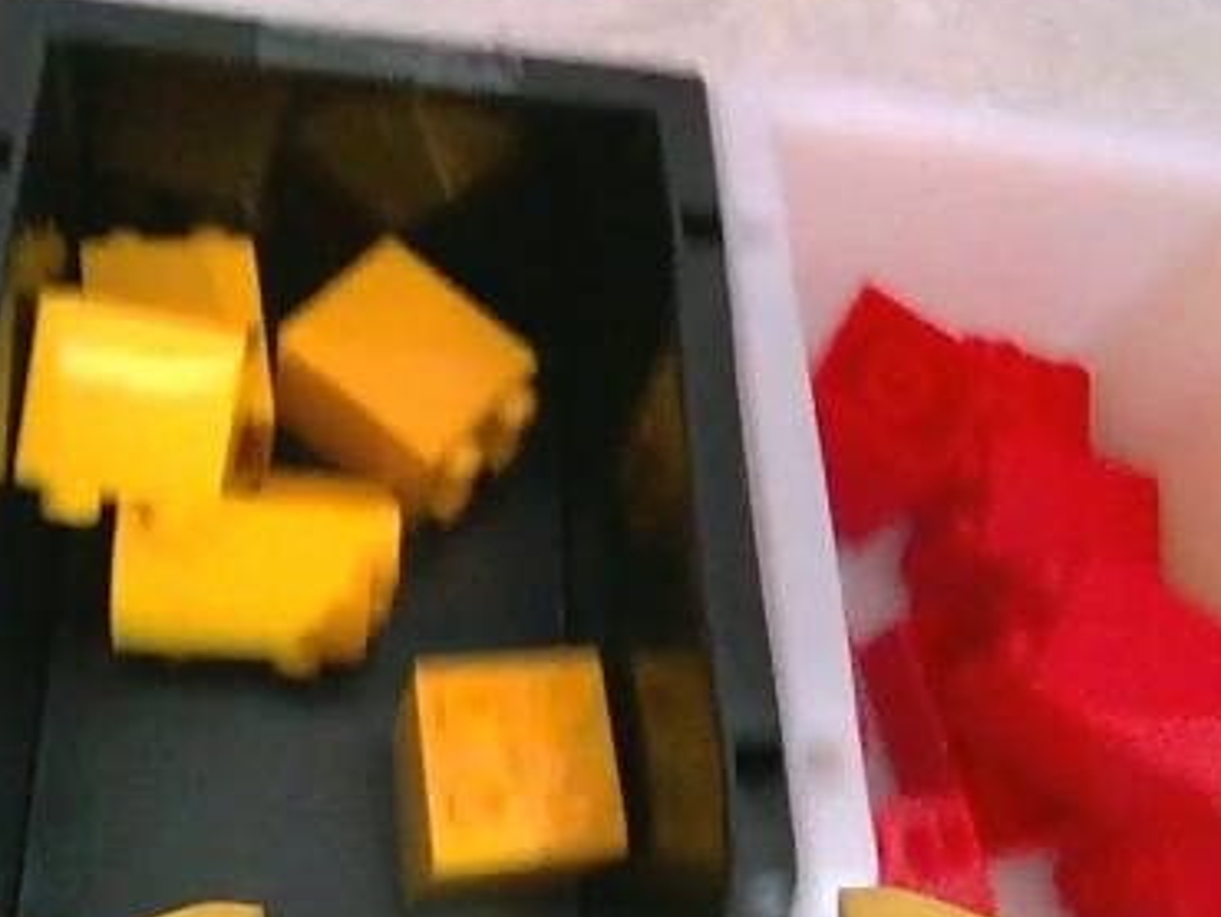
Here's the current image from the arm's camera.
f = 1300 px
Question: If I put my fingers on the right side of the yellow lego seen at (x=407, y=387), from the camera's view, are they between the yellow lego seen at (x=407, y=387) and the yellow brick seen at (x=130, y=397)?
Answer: No

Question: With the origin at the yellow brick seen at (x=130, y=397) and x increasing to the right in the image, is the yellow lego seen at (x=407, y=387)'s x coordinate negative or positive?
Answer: Positive

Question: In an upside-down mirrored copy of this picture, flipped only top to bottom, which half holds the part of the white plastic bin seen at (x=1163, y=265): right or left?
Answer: Right

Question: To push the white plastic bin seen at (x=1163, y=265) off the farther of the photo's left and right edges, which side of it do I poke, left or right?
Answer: Right

